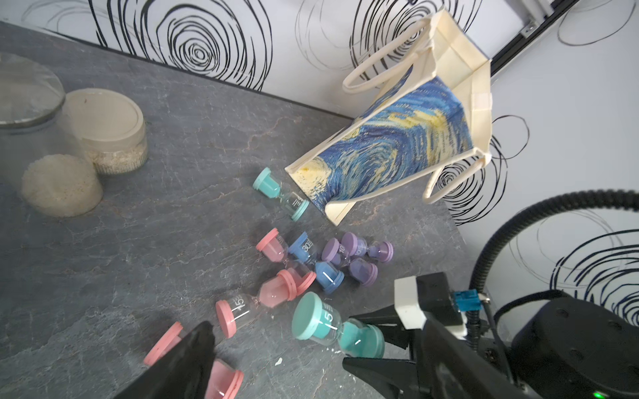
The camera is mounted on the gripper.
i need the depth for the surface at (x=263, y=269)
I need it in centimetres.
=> 35.7 centimeters
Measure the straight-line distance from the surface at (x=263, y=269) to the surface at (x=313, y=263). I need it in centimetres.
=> 9.3 centimeters
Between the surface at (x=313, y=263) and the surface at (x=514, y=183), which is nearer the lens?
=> the surface at (x=313, y=263)
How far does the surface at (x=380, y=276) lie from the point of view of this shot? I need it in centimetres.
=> 47.0 centimeters
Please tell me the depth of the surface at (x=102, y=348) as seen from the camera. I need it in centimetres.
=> 23.7 centimeters
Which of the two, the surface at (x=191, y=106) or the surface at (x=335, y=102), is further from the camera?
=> the surface at (x=335, y=102)
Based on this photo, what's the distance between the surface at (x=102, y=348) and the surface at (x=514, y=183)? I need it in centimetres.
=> 91.1 centimeters
